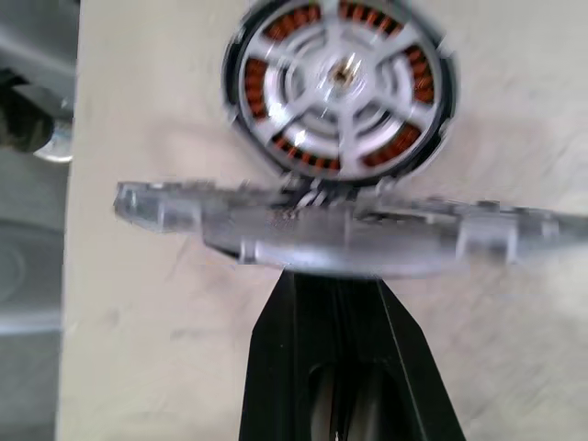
Q1. Can you tell how far the spot at (501, 393) is from the camera?
A1. 16.1 centimetres.

Q2. Work out how far the spot at (511, 148) is from the camera's viewpoint.
A2. 17.8 centimetres.

Q3. Give me the range from the camera to the spot at (326, 84).
A3. 13.8 centimetres.

